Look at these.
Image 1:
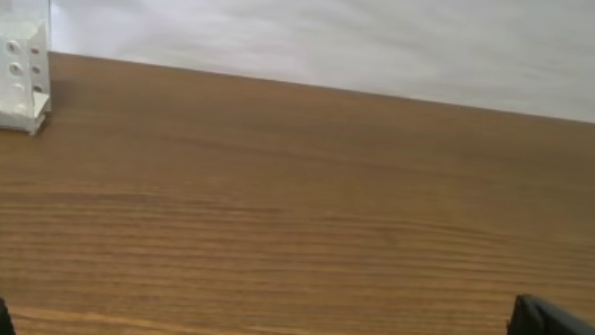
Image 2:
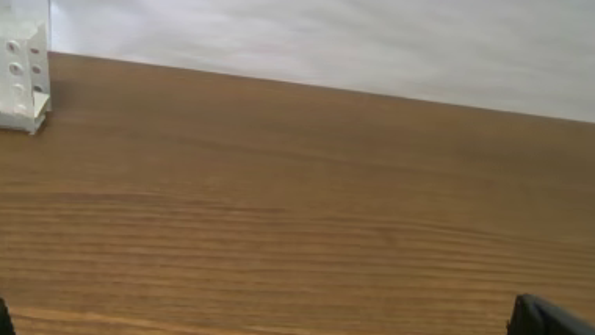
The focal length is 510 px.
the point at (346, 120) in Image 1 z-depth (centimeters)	57
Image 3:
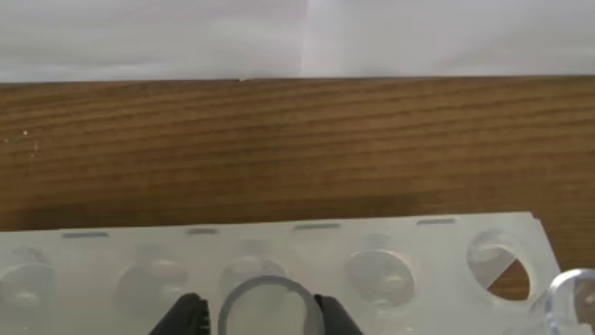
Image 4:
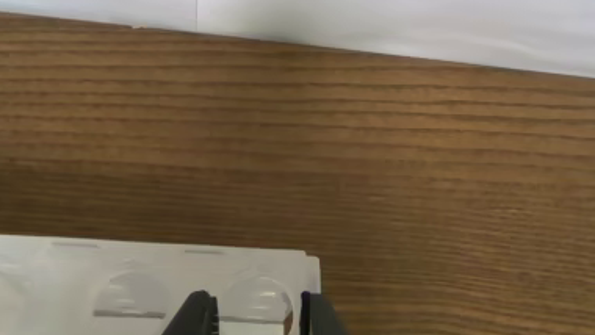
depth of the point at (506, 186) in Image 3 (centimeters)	26
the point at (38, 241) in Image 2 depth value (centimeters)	33
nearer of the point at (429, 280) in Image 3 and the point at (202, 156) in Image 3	point at (429, 280) in Image 3
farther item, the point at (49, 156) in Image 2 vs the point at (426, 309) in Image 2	point at (49, 156) in Image 2
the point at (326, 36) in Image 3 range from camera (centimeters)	27
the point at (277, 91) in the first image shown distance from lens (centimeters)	61
